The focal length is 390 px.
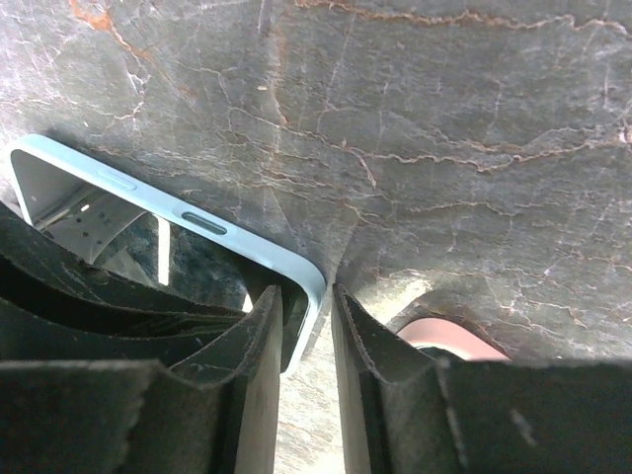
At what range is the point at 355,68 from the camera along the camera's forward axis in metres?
0.102

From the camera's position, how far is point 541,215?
4.10 inches

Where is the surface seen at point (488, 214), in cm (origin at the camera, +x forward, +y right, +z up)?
(11.0, 5.0, 0.7)

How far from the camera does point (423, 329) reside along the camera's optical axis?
0.442ft

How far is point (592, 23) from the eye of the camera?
7.8cm

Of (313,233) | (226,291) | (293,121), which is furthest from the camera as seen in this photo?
(226,291)

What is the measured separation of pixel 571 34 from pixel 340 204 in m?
0.074

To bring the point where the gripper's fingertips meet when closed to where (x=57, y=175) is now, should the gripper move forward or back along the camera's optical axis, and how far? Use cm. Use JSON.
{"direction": "forward", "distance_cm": 2.7}

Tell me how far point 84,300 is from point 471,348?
116 mm

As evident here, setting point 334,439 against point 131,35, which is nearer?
point 131,35

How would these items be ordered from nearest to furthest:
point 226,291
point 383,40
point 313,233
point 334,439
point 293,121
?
1. point 383,40
2. point 293,121
3. point 313,233
4. point 226,291
5. point 334,439

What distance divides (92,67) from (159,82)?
3.0 cm

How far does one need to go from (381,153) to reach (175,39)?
0.239ft

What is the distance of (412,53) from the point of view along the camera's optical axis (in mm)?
95

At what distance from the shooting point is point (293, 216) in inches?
5.49

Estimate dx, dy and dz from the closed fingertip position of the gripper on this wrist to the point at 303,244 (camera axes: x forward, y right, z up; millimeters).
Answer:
(-4, -2, 18)

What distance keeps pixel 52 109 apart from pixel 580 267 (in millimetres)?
201

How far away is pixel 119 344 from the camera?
87mm

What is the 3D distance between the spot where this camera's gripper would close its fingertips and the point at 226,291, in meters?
0.039

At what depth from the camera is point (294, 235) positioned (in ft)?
0.474

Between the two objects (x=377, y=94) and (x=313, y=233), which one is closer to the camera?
(x=377, y=94)

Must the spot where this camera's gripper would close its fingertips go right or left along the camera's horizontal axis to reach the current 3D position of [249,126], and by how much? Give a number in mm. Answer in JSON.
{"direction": "left", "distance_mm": 19}

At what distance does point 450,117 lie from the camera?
9.9 cm

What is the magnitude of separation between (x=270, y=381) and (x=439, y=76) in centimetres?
8.8

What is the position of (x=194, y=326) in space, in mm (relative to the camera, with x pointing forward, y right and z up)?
(126, -39, -29)

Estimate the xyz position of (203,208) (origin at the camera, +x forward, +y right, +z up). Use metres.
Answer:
(0.157, -0.045, 0.012)

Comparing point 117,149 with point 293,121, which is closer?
point 293,121
